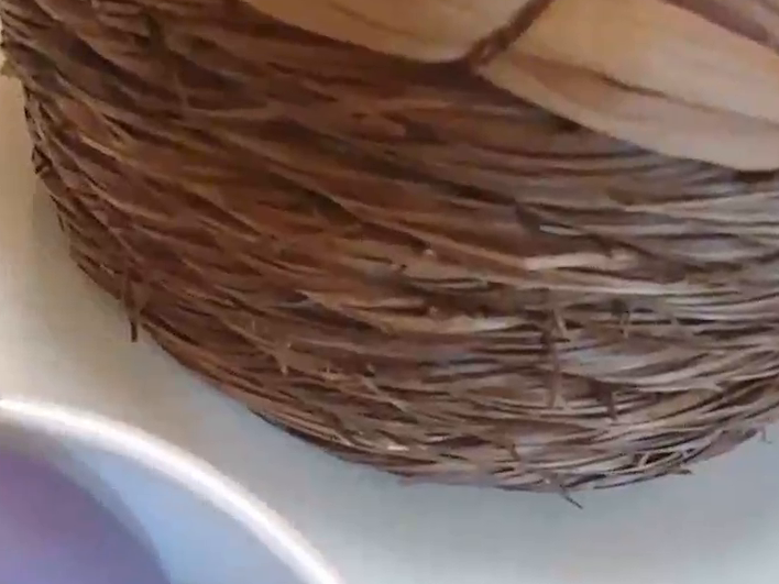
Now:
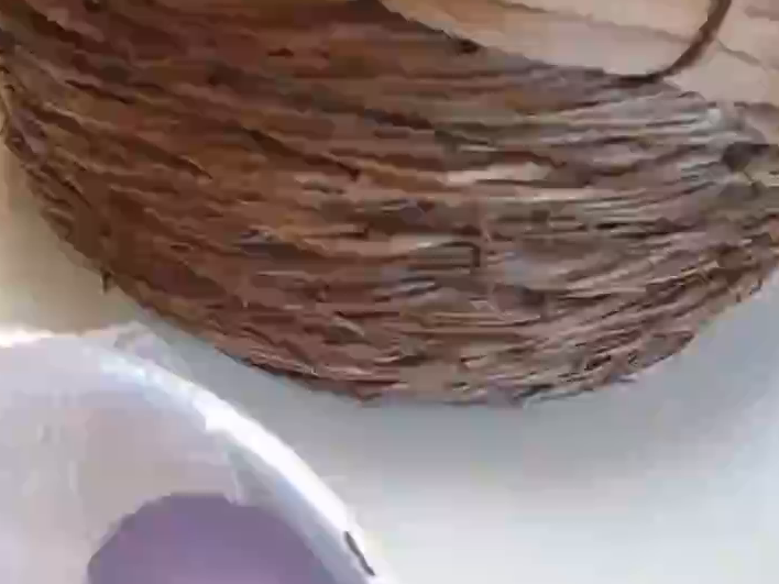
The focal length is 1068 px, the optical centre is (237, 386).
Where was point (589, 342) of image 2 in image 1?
[653, 436]
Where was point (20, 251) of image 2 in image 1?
[42, 287]
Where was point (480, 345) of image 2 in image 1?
[535, 433]
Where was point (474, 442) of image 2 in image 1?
[517, 528]
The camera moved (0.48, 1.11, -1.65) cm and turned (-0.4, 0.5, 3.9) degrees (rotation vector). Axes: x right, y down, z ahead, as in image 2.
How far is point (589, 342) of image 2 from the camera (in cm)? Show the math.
Match in image 1: (653, 436)
Lens distortion: small
With the camera's turn undone = (653, 436) rotated by (0.4, -0.5, -3.9) degrees = (644, 400)
Parallax in y = 400 − 342 = 58 px
Pixels from centre = 400 − 386 = 14 px
Depth = (focal length × move down − pixels from centre × move ahead) ÷ parallax = (1068 × 1.11 − 14 × (-1.65)) ÷ 58 = (1185.48 − (-23.1)) ÷ 58 = 1208.58 ÷ 58 = 20.8 cm
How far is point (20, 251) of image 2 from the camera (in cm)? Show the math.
Match in image 1: (42, 287)
Lens distortion: small
With the camera's turn undone = (42, 287) rotated by (0.4, -0.5, -3.9) degrees = (26, 293)
Parallax in y = 293 − 251 = 42 px
Pixels from centre = 293 − 386 = -93 px
Depth = (focal length × move down − pixels from centre × move ahead) ÷ parallax = (1068 × 1.11 − (-93) × (-1.65)) ÷ 42 = (1185.48 − 153.45) ÷ 42 = 1032.03 ÷ 42 = 24.6 cm
